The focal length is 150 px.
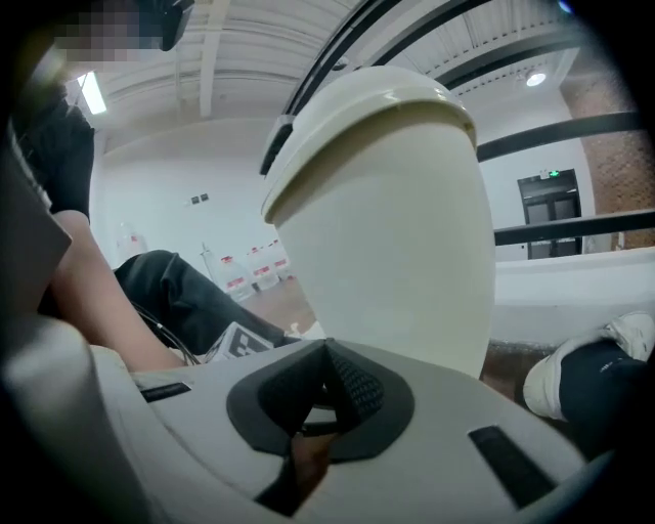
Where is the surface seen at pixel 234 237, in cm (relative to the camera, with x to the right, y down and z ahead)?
(-126.7, -29.9, 192.9)

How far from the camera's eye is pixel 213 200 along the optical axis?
1798mm

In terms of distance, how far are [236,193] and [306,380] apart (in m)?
2.506

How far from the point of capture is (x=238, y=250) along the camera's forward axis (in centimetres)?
194.5

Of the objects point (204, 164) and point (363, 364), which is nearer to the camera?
point (363, 364)

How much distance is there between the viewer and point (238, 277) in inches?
74.05

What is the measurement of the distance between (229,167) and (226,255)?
133.7cm

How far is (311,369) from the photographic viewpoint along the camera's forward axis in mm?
91

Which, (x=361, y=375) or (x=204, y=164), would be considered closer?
(x=361, y=375)

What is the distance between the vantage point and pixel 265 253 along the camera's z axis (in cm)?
207.3

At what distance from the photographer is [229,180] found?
75.06 inches

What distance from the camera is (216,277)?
69.89 inches

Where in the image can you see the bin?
(383,205)

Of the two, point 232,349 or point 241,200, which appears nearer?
point 232,349

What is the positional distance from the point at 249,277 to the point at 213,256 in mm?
563

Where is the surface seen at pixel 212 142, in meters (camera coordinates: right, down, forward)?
(-1.794, -1.825, 1.735)

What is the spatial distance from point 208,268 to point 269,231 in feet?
3.235

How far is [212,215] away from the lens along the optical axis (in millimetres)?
1790
